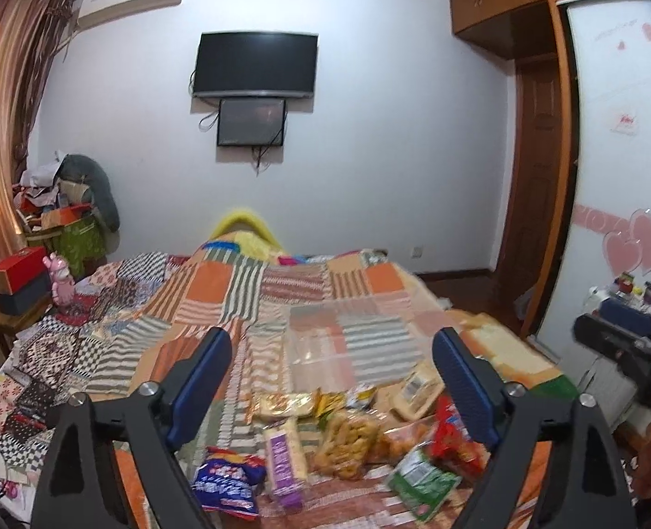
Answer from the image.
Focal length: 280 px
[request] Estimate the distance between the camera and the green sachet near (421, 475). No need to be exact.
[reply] 195 mm
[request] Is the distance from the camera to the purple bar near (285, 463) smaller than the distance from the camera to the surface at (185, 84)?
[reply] yes
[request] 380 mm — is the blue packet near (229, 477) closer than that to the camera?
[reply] yes
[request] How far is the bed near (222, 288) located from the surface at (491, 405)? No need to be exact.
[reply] 787 mm
